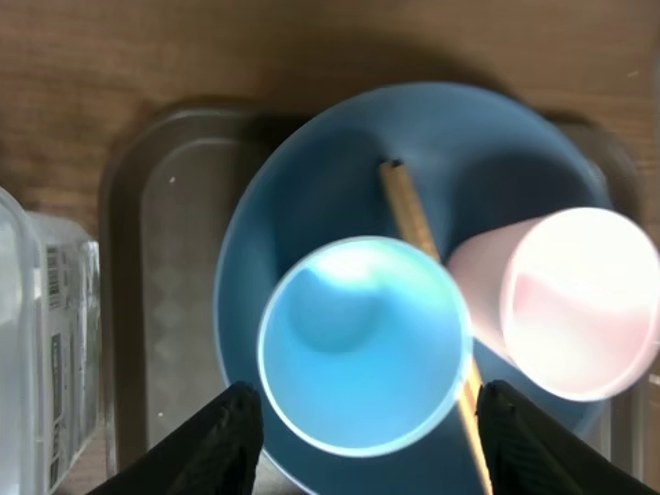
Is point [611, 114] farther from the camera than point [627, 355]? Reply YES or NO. YES
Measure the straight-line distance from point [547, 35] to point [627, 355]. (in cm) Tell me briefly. About 19.5cm.
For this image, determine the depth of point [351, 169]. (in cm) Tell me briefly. Roughly 23.0cm.
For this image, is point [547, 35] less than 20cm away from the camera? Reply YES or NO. NO
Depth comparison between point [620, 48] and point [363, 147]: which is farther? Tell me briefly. Point [620, 48] is further away.
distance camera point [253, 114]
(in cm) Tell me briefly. Roughly 23.1cm.
